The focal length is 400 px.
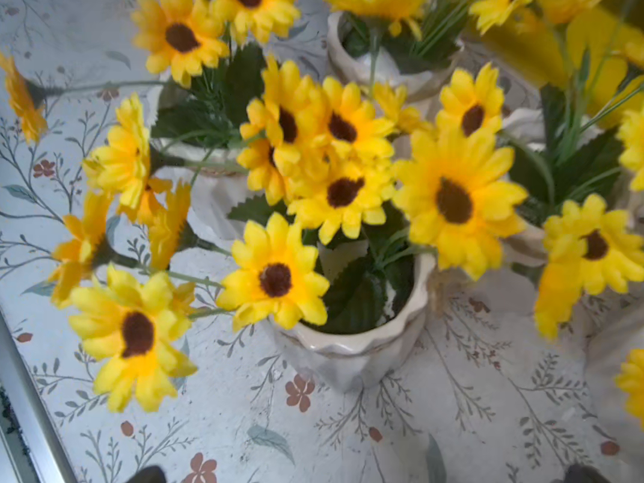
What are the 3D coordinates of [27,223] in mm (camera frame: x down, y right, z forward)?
(-10, -196, 304)

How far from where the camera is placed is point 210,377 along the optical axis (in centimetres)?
24.4

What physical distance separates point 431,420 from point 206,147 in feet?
0.608

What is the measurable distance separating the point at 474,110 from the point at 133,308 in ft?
0.392

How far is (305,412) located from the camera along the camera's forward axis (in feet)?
0.752

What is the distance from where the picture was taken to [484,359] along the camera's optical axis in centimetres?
23.3

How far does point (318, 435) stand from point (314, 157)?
15.2cm

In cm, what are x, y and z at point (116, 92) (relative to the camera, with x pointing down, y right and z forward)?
(-11.0, -16.2, 35.6)

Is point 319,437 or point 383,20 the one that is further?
point 319,437

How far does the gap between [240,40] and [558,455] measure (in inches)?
9.72

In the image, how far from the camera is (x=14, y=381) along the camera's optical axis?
0.255 m

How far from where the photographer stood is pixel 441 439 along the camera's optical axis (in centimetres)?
21.5

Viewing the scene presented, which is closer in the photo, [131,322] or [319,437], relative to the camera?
[131,322]

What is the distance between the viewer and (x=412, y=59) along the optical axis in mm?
238

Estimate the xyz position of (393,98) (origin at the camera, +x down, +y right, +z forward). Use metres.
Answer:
(-0.049, 0.027, 0.148)

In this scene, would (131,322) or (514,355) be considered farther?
(514,355)

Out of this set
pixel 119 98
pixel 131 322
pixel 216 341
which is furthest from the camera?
pixel 119 98

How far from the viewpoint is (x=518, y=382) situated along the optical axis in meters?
0.225

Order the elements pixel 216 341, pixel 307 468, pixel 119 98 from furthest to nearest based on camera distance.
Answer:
1. pixel 119 98
2. pixel 216 341
3. pixel 307 468

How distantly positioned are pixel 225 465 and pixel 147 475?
0.146 metres

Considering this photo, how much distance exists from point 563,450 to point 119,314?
0.749ft

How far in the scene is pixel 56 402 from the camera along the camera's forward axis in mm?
246

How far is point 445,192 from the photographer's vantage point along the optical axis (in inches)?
4.26
